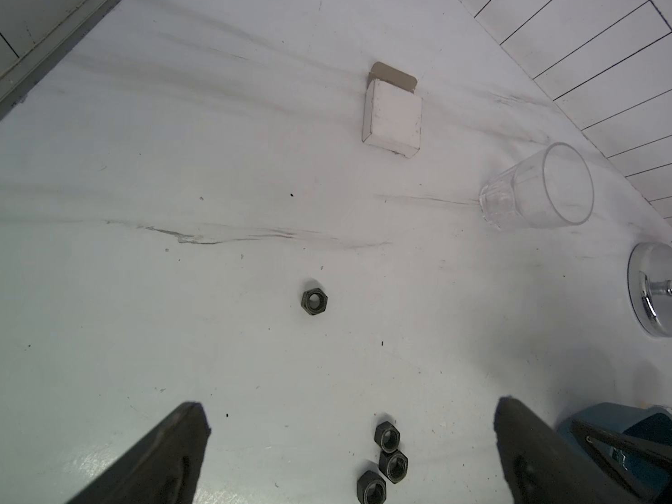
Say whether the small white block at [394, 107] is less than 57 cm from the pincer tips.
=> Yep.
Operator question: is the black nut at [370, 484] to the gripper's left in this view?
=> Nope.
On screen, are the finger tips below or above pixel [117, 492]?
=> Above.
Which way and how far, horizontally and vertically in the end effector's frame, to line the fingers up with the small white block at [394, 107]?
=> Right 6.1 cm / up 5.7 cm.
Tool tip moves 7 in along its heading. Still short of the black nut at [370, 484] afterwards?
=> Nope.
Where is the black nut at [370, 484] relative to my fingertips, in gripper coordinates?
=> Right 2.8 cm / down 21.3 cm / forward 8.6 cm.
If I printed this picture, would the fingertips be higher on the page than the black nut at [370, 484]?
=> Yep.
